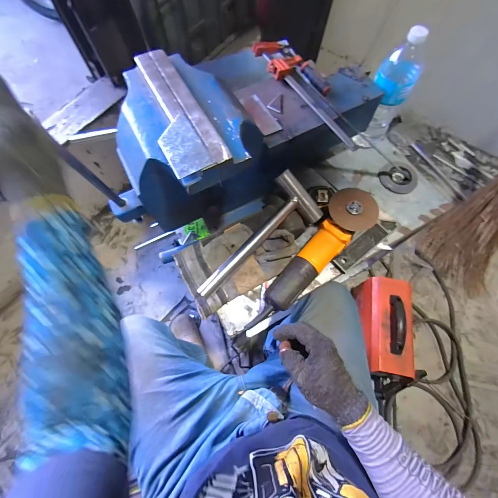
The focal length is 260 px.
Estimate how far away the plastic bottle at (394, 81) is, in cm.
58.5
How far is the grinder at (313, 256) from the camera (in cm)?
51.2
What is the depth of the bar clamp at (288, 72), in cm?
49.4
